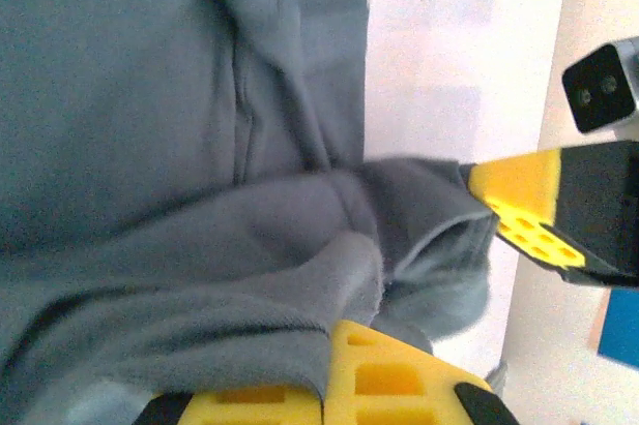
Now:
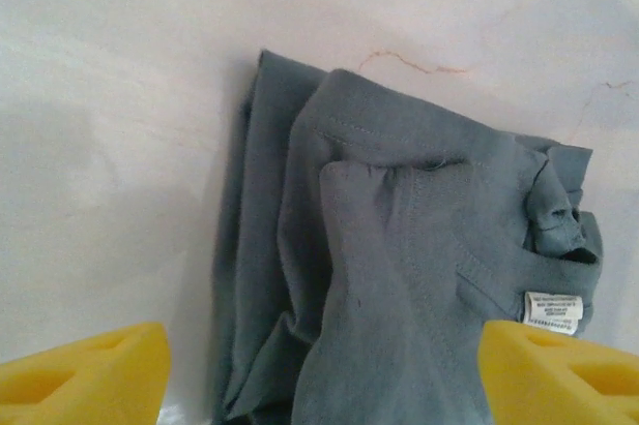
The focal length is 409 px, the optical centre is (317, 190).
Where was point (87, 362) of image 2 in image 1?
on the gripper
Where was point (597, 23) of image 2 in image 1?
out of view
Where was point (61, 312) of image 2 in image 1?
out of view
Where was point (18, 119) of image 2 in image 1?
out of view
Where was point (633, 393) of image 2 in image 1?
on the gripper
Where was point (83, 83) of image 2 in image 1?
out of view
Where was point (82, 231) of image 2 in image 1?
out of view
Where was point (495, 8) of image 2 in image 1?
out of view
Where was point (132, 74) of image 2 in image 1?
out of view
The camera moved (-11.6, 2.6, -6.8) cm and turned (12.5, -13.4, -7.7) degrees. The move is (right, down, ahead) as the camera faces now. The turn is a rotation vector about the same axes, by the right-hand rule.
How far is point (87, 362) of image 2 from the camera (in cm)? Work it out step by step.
In image 1: it moves with the camera, so can't triangulate
Depth ≈ 7.2 cm
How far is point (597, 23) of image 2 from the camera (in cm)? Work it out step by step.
In image 1: out of view, so can't triangulate
Depth ≈ 31.4 cm
